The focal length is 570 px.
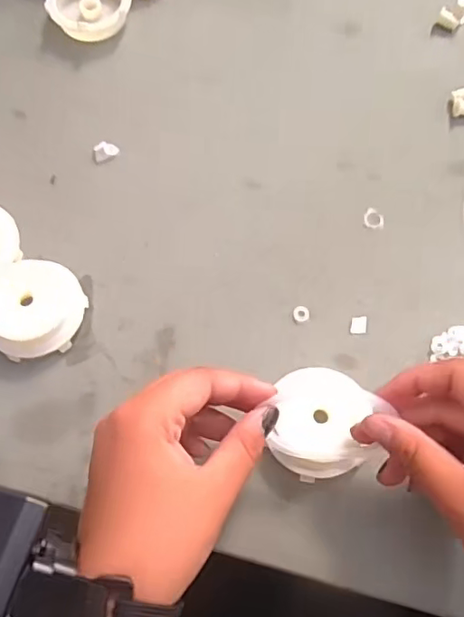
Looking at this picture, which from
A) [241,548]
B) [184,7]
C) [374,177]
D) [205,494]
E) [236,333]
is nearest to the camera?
[205,494]

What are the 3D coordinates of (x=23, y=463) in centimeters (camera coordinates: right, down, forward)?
(-11.2, 8.4, 30.4)

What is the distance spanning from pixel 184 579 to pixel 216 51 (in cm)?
34.9

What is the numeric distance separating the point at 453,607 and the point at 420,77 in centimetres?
33.4

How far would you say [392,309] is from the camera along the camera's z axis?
13.36 inches

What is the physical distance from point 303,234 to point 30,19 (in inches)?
10.24

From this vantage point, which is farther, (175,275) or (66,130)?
(66,130)

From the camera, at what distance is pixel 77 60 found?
41.5cm

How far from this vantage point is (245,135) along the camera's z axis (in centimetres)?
39.0

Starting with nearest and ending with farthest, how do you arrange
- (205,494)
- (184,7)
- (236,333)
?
1. (205,494)
2. (236,333)
3. (184,7)

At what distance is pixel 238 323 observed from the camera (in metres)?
0.339

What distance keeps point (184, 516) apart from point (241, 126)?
0.869ft

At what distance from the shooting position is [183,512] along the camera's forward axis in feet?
0.737

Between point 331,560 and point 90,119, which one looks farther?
point 90,119

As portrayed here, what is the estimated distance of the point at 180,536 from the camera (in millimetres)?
222

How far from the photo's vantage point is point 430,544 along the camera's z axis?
0.283 metres

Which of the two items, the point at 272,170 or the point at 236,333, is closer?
the point at 236,333

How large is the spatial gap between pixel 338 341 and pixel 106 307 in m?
0.138

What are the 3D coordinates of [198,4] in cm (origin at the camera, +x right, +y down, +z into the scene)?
(-2.5, -22.1, 43.7)

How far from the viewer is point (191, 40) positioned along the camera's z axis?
422 mm

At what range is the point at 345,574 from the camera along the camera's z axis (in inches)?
11.19

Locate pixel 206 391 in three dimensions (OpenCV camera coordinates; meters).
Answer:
(-0.011, 0.036, 0.248)

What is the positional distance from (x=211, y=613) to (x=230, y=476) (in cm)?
23.9
